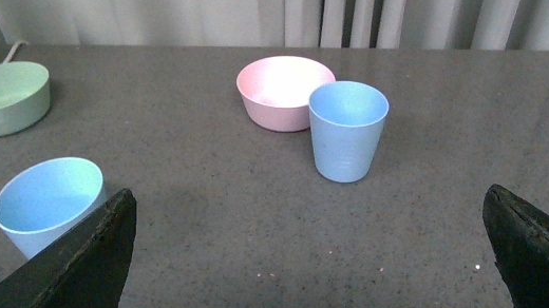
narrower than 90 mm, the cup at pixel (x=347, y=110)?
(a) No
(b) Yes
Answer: b
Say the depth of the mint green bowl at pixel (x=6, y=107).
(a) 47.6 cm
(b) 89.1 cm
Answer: a
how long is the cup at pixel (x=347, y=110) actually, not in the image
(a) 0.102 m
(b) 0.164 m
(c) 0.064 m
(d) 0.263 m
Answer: a
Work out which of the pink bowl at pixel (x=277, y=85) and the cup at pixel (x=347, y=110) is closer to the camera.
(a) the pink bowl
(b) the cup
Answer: b
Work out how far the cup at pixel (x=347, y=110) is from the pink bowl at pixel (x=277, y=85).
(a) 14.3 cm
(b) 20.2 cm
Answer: a
